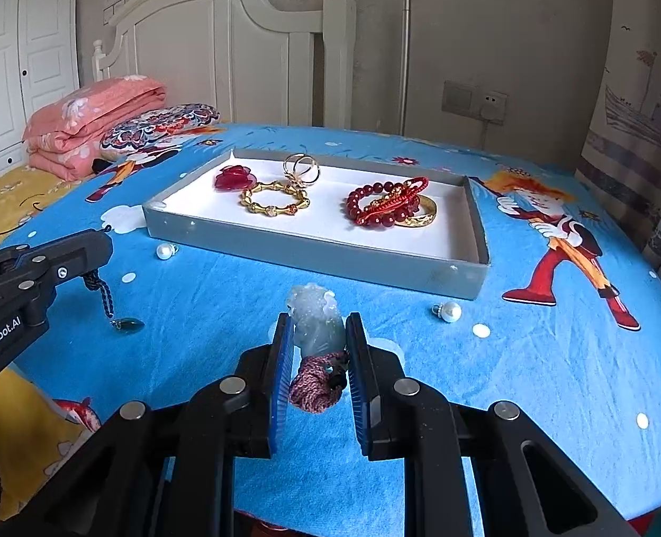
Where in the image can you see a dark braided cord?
(98, 284)

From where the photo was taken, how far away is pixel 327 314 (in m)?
0.122

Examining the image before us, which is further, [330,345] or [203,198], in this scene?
[203,198]

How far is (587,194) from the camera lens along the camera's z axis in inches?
16.55

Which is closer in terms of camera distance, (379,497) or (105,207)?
(379,497)

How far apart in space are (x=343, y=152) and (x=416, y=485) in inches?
18.79

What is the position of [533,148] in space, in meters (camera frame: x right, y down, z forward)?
(0.548, -0.308, 0.711)

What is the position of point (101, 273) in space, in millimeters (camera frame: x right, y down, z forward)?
(-197, 8, 232)

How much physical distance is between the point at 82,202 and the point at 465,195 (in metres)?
0.480

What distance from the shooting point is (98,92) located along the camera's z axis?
843 mm

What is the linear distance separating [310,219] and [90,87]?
4.605ft

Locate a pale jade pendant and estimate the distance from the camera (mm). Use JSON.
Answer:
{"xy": [316, 321], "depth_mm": 119}

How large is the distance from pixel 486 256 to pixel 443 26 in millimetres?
769

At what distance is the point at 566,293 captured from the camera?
0.746 feet

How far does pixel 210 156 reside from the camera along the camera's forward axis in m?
0.455

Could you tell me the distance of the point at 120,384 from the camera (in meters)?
0.156

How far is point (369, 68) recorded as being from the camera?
0.796 meters

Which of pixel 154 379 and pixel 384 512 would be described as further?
pixel 154 379

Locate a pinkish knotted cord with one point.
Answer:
[316, 385]

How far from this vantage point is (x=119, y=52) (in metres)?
1.102
